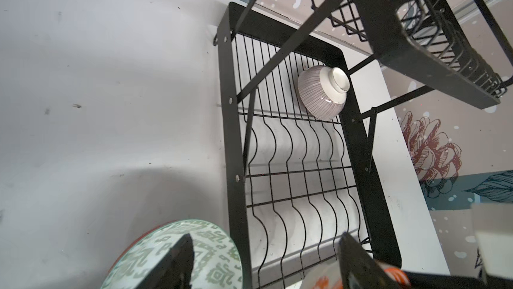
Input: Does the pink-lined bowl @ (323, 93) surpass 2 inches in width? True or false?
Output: true
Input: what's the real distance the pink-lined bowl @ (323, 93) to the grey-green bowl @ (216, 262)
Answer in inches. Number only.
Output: 11.6
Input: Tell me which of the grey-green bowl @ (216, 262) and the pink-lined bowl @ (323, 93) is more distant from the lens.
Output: pink-lined bowl
